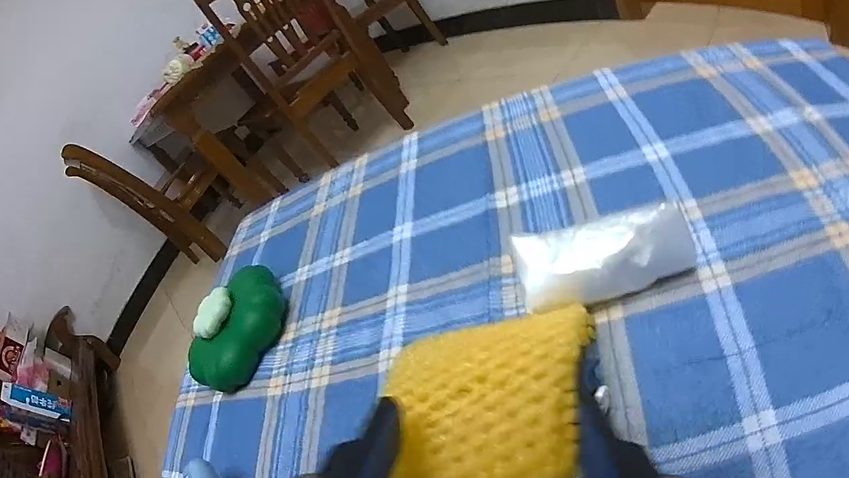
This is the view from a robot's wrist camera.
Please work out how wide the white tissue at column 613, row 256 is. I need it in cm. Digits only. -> 3.1
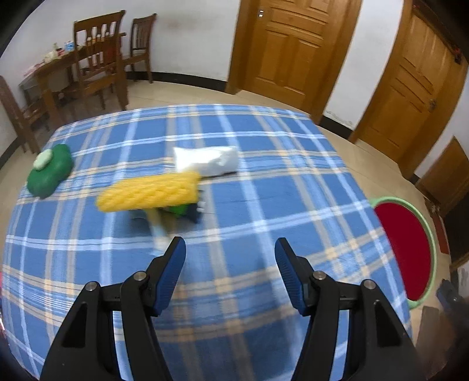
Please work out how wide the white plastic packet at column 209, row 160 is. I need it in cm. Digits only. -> 3.1
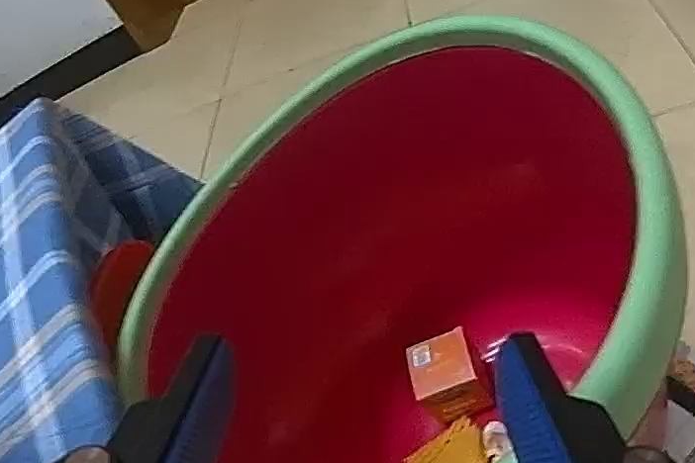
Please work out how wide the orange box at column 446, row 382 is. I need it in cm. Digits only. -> 4.3
